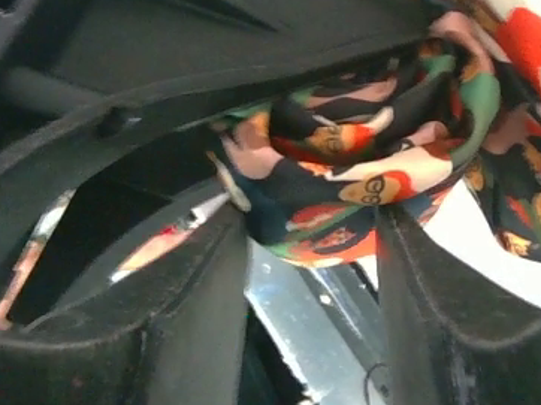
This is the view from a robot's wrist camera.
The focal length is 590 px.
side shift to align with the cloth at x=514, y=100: 5.0 centimeters right
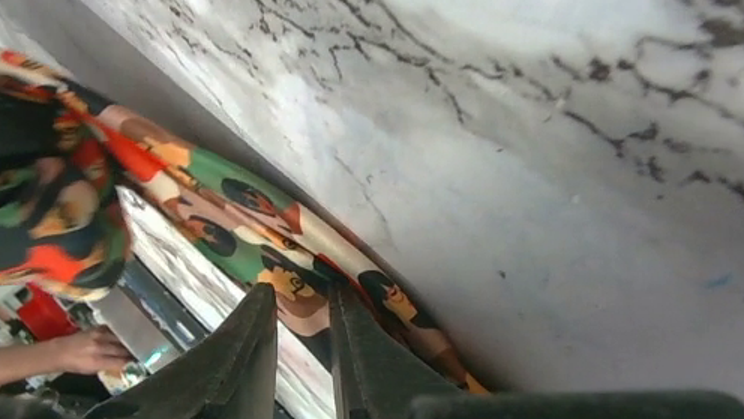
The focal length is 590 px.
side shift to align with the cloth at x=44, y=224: 6.4 centimeters left
